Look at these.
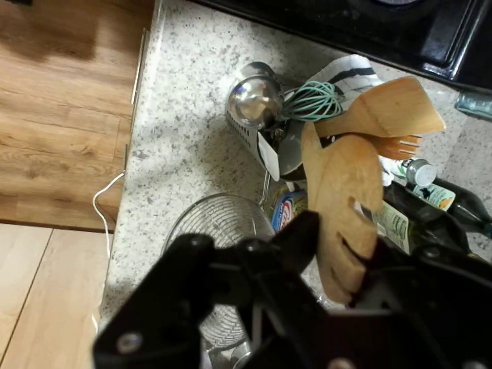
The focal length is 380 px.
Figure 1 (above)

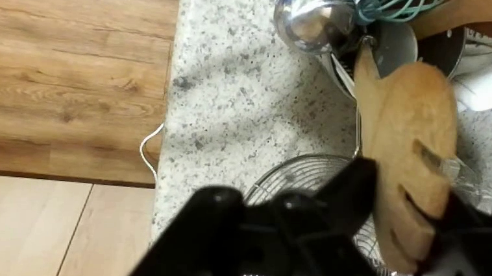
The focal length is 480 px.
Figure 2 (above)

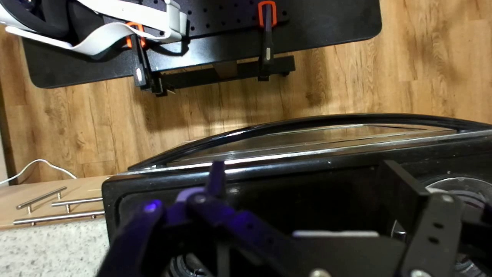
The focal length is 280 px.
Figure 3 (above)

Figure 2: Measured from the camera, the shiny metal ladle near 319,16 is 320 millimetres away.
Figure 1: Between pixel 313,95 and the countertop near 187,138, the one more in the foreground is pixel 313,95.
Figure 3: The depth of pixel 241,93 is 1428 millimetres.
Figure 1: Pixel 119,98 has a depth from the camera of 1380 millimetres.
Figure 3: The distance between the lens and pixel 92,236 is 526 millimetres.
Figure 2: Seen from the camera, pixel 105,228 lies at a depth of 1279 millimetres.
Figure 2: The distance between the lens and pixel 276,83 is 572 millimetres.
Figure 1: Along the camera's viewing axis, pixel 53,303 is 1057 millimetres out.
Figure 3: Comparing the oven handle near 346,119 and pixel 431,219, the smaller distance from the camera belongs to pixel 431,219.
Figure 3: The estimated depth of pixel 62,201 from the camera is 738 millimetres.
